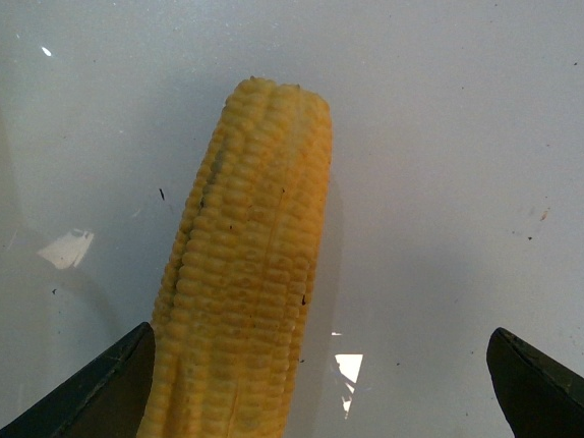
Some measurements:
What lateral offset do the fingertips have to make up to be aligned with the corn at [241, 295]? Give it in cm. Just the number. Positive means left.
2.1
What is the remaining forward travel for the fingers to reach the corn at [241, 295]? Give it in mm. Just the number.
19
